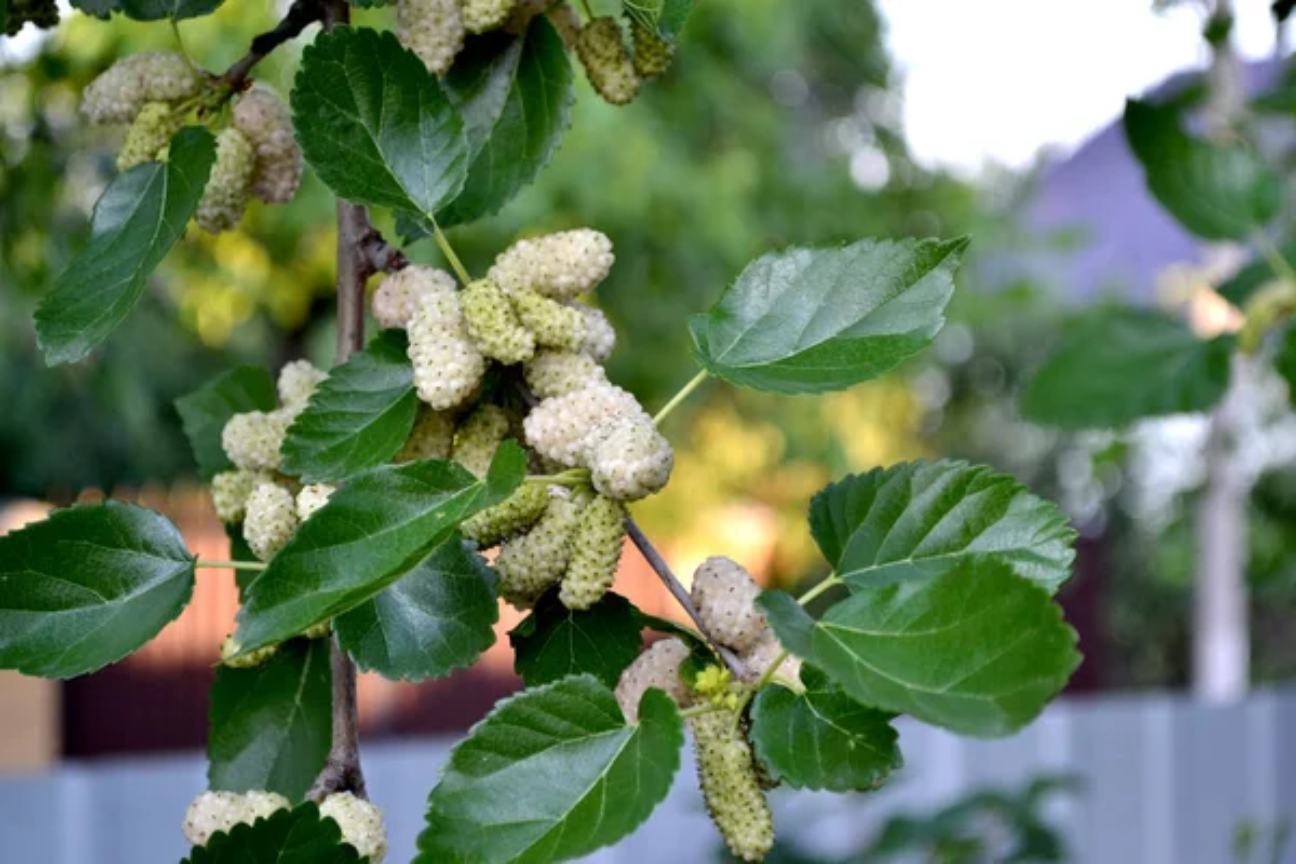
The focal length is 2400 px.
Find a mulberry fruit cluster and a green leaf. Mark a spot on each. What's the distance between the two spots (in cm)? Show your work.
Mulberry fruit cluster: pixel (549, 415), depth ≈ 47.9 cm
Green leaf: pixel (940, 646), depth ≈ 41.9 cm
Offset in the image plane ≈ 8.1 cm
Depth offset = 47.9 - 41.9 = 6.0 cm
Total distance = √(offset in the image plane² + depth offset²) = √(8.1² + 6.0²) = 10.1 cm
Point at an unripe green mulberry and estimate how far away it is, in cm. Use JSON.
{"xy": [443, 351], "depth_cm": 48.5}
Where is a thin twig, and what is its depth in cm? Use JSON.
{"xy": [679, 592], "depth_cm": 47.5}
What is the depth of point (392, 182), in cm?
49.9
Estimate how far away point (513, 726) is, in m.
0.445
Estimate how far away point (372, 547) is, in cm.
42.8
